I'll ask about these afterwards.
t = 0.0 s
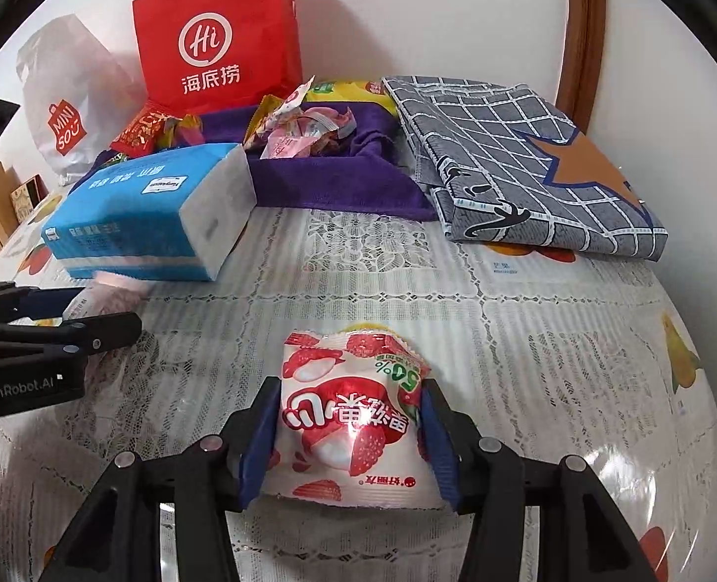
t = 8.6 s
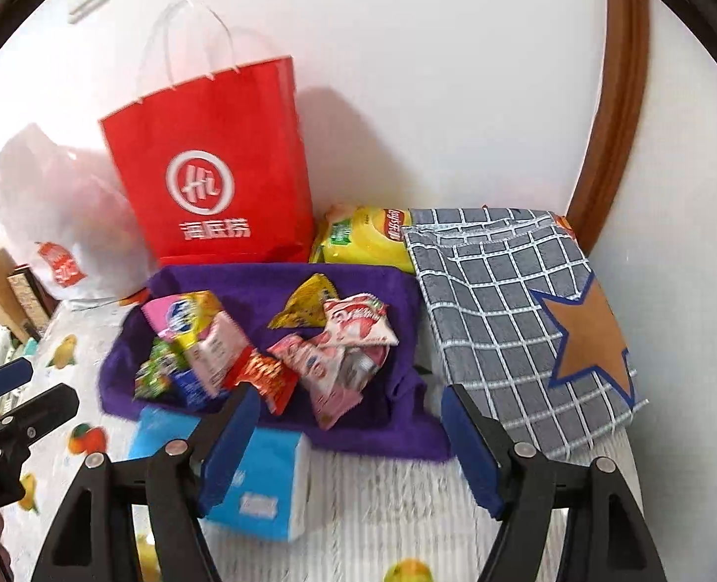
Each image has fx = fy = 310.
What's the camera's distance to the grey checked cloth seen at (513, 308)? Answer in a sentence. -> The distance from the camera to the grey checked cloth seen at (513, 308) comes out to 0.328 meters.
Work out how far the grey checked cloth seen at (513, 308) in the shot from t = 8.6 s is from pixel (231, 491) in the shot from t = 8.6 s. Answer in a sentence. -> From the grey checked cloth seen at (513, 308) in the shot from t = 8.6 s to pixel (231, 491) in the shot from t = 8.6 s it is 0.340 meters.
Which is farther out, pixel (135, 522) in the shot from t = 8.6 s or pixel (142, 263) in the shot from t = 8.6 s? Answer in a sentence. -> Of pixel (135, 522) in the shot from t = 8.6 s and pixel (142, 263) in the shot from t = 8.6 s, the one sitting further away is pixel (142, 263) in the shot from t = 8.6 s.
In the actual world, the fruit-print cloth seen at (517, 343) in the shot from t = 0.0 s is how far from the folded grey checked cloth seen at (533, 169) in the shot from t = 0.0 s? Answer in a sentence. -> The distance separating the fruit-print cloth seen at (517, 343) in the shot from t = 0.0 s and the folded grey checked cloth seen at (533, 169) in the shot from t = 0.0 s is roughly 0.201 meters.
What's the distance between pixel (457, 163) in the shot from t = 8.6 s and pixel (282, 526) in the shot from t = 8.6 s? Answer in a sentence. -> The actual distance between pixel (457, 163) in the shot from t = 8.6 s and pixel (282, 526) in the shot from t = 8.6 s is close to 0.476 meters.
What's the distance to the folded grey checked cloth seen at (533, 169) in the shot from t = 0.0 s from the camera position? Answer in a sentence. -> The camera is separated from the folded grey checked cloth seen at (533, 169) in the shot from t = 0.0 s by 0.245 meters.
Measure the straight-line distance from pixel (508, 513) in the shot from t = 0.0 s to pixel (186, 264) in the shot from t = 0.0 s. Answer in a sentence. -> The Euclidean distance from pixel (508, 513) in the shot from t = 0.0 s to pixel (186, 264) in the shot from t = 0.0 s measures 0.177 meters.
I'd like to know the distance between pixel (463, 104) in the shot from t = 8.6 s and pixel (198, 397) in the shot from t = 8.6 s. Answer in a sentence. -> A string stretched from pixel (463, 104) in the shot from t = 8.6 s to pixel (198, 397) in the shot from t = 8.6 s would measure 0.475 meters.
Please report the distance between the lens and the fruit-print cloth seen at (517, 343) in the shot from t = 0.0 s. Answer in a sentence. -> Looking through the camera, the fruit-print cloth seen at (517, 343) in the shot from t = 0.0 s is about 0.138 meters away.
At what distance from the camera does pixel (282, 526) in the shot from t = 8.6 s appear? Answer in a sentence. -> Looking through the camera, pixel (282, 526) in the shot from t = 8.6 s is about 0.158 meters away.
